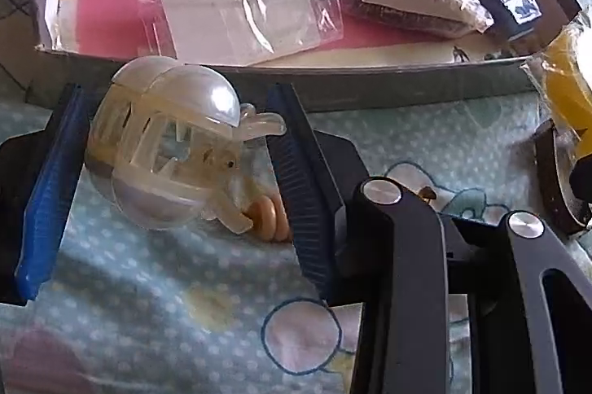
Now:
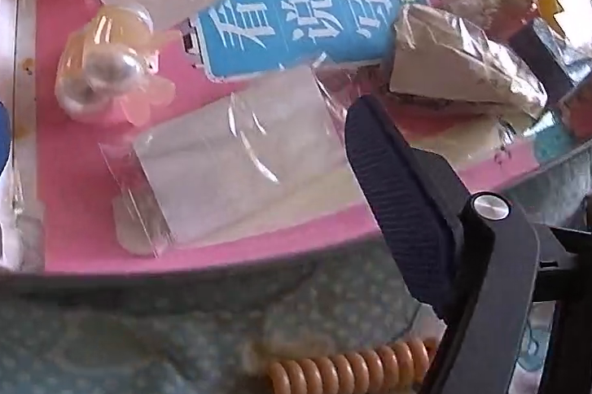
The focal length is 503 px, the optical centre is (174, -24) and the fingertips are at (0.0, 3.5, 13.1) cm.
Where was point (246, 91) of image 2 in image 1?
out of view
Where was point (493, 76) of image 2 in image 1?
out of view
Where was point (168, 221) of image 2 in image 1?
[178, 52]
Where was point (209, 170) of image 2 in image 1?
[216, 20]
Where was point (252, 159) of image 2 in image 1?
[250, 22]
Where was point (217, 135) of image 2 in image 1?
[225, 0]
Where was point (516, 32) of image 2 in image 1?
out of view
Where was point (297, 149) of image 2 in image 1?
[283, 27]
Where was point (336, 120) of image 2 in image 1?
[317, 12]
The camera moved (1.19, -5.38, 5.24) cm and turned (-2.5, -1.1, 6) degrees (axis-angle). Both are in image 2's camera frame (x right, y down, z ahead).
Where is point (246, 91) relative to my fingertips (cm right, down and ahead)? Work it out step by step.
Match in image 1: out of view, so can't triangulate
Estimated depth ≈ 16.7 cm
Right of the camera = (x − centre x) × depth / focal length = (246 − 174) × 16.7 / 503 = 2.4 cm
Down from the camera = (y − centre y) × depth / focal length = (91 − (-24)) × 16.7 / 503 = 3.8 cm
Offset = (right, down, depth) − fingertips = (2.4, 3.8, 16.7) − (0.0, 3.5, 13.1) = (2.4, 0.3, 3.6) cm
Would the fingertips close on that exact spot? no
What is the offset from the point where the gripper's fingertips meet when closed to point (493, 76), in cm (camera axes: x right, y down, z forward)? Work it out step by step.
Match in image 1: out of view, so can't triangulate
Estimated depth ≈ 16.9 cm
Right of the camera ≈ 12.7 cm
Down from the camera ≈ 4.0 cm
Offset = (right, down, depth) − fingertips = (12.7, 4.0, 16.9) − (0.0, 3.5, 13.1) = (12.7, 0.5, 3.8) cm
Would the fingertips close on that exact spot? no
